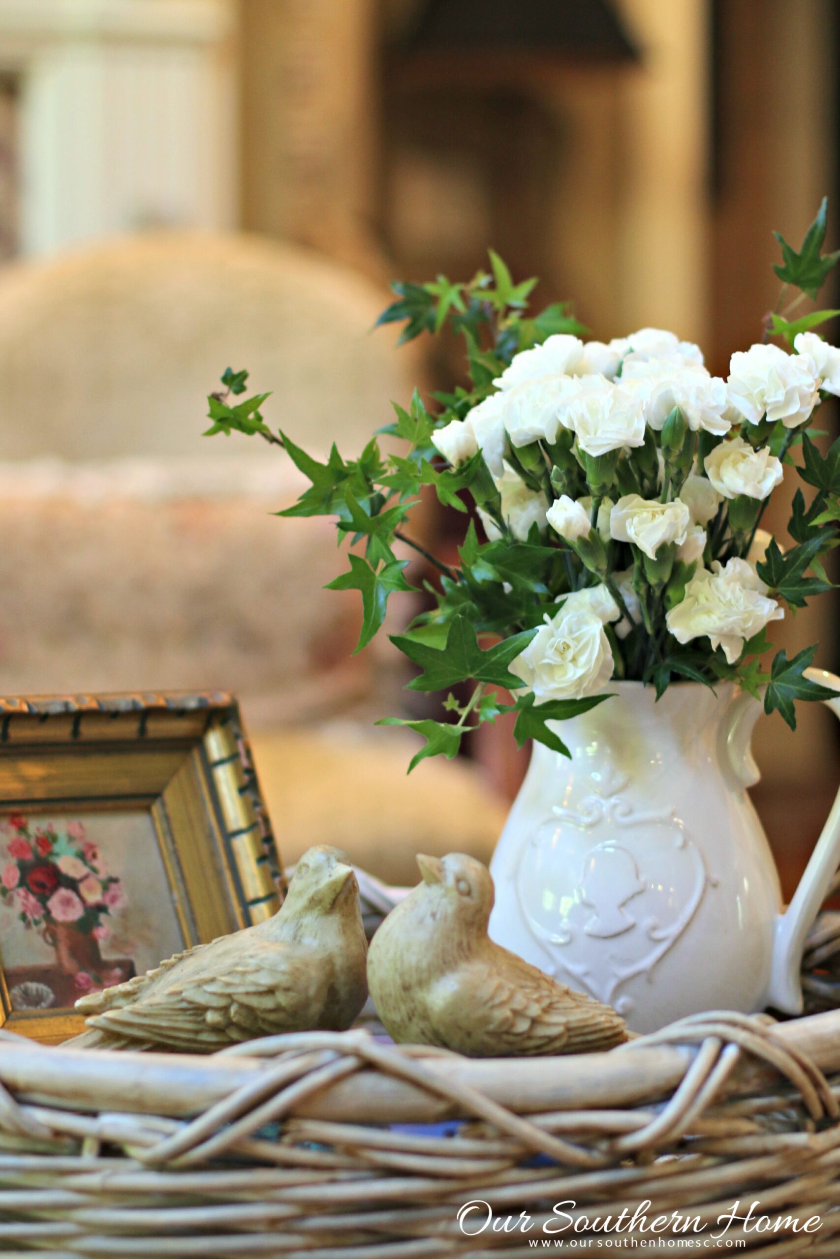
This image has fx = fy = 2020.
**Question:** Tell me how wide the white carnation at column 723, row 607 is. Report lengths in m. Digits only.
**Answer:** 0.043

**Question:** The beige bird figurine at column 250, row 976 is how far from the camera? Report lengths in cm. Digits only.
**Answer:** 74.9

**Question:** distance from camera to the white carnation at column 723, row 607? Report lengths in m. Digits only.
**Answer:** 0.832

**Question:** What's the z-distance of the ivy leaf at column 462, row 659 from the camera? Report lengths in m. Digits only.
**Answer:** 0.801

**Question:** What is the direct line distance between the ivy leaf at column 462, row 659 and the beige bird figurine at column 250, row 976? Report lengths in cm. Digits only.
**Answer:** 15.1

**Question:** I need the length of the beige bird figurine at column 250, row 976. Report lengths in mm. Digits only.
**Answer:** 115

